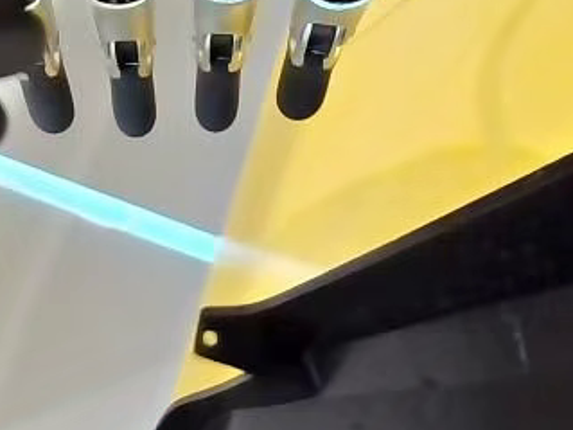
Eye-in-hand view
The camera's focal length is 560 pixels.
The z-distance from the camera to the spot at pixel <433, 317> is 6.9 inches.
The z-distance from the camera to the spot at pixel <324, 346> is 8.2 inches.
The z-distance from the camera to the spot at pixel <489, 360> is 6.2 inches.
